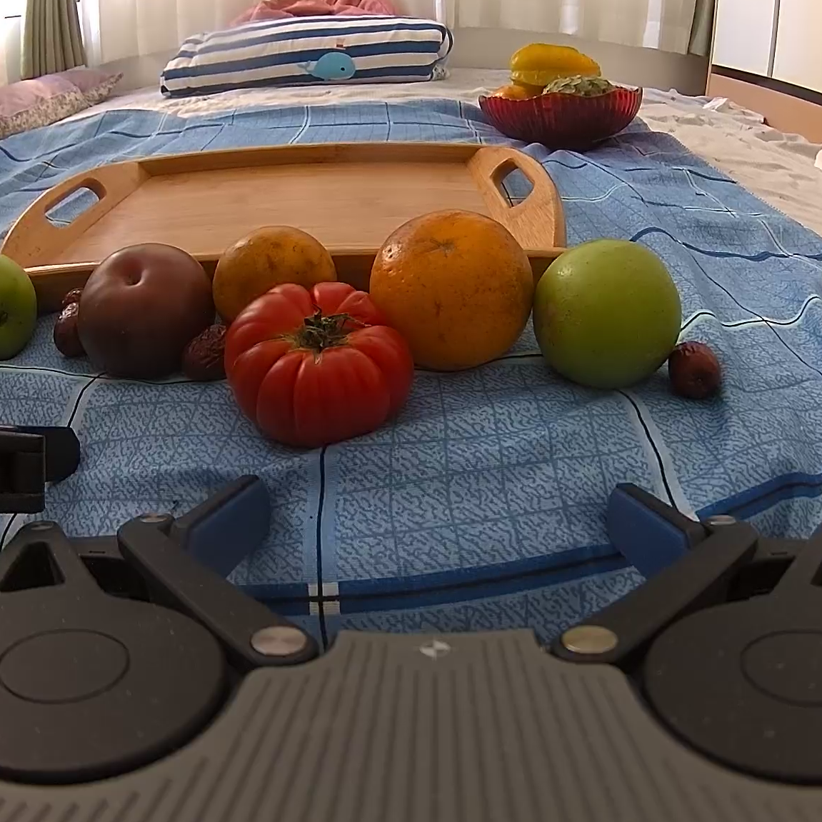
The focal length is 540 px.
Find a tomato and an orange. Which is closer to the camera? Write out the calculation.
Tomato: pixel (318, 373), depth ≈ 15.9 cm
Orange: pixel (450, 291), depth ≈ 18.9 cm
Comparison: 15.9 < 18.9
Answer: tomato
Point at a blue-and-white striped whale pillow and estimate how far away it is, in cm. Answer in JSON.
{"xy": [308, 56], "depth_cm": 105.9}
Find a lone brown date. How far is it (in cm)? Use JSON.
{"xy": [695, 371], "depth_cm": 18.3}
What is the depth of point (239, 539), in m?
0.118
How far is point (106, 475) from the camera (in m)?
0.149
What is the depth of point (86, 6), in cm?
125.0
